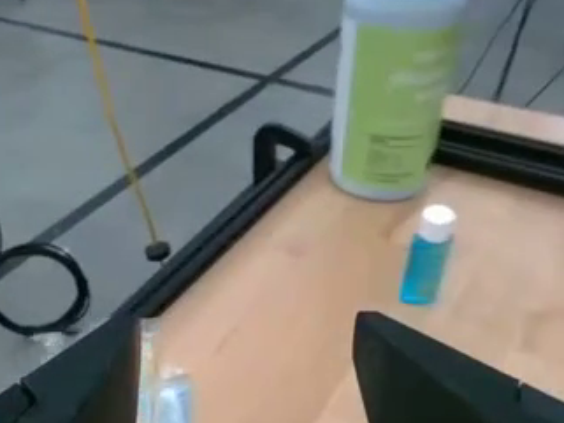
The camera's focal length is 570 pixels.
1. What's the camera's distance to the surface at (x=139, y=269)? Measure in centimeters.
about 175.0 cm
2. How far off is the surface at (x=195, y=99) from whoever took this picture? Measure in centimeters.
about 269.8 cm
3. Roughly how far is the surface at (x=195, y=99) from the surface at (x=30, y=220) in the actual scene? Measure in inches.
about 41.7 in
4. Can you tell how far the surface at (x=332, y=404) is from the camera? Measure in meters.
about 0.418 m
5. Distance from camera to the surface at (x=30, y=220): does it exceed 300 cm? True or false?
false
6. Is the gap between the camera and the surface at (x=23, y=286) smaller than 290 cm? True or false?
true
